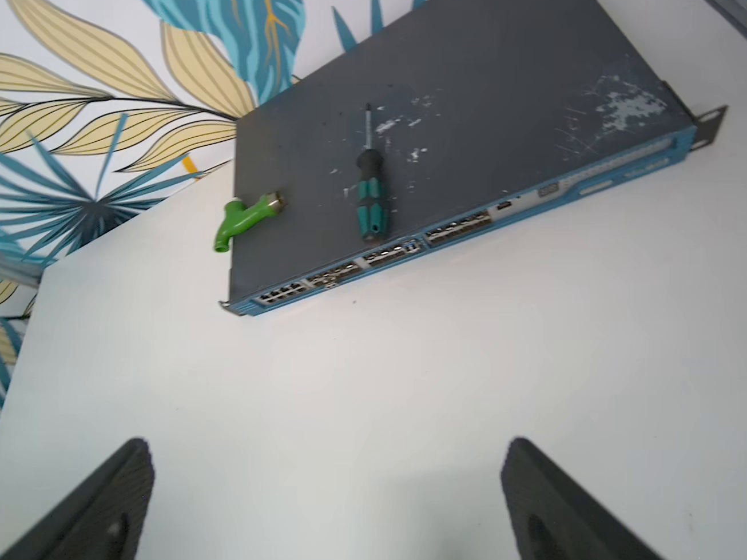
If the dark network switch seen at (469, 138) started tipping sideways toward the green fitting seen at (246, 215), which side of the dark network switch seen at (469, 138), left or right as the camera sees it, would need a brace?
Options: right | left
left
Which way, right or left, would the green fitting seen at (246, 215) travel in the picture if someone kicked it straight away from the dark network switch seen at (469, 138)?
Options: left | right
left
